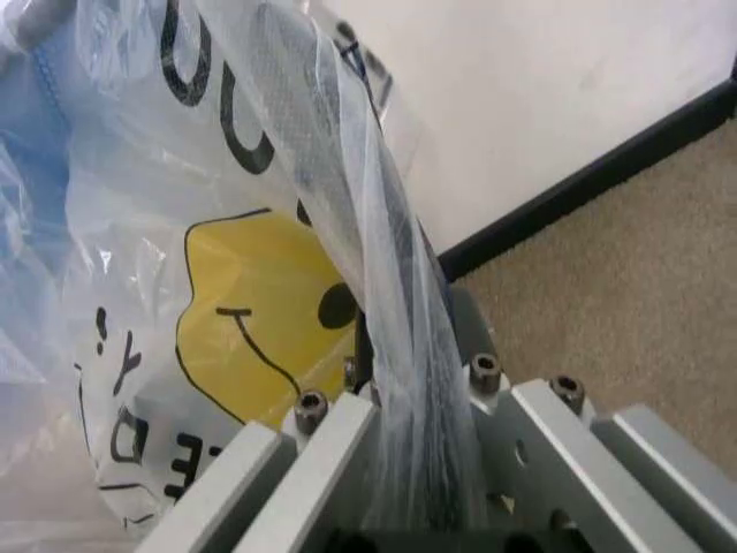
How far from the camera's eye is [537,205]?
20.63 inches

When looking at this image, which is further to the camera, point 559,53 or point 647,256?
point 647,256

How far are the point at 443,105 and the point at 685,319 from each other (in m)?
0.337

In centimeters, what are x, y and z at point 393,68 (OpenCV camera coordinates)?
(2.9, -15.9, 37.4)

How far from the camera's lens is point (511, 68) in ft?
1.321

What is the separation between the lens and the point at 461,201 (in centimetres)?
49.7

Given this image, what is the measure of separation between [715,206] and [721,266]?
0.066m

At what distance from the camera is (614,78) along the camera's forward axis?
0.433 m

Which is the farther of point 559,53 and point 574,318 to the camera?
point 574,318

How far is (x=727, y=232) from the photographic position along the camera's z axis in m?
0.436

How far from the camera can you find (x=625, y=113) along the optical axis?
1.523ft

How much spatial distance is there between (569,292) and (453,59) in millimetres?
283

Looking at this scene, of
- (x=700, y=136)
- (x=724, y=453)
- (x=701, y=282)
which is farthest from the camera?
(x=700, y=136)

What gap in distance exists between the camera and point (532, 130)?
17.86 inches

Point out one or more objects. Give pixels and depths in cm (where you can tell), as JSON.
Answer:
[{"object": "baseboard", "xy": [599, 173], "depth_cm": 51.0}, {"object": "smiley", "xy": [259, 312]}]

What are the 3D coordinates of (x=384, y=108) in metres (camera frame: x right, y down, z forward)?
(0.018, -0.118, 0.344)

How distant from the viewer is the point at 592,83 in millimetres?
432

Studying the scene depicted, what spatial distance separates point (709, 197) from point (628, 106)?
0.443 feet
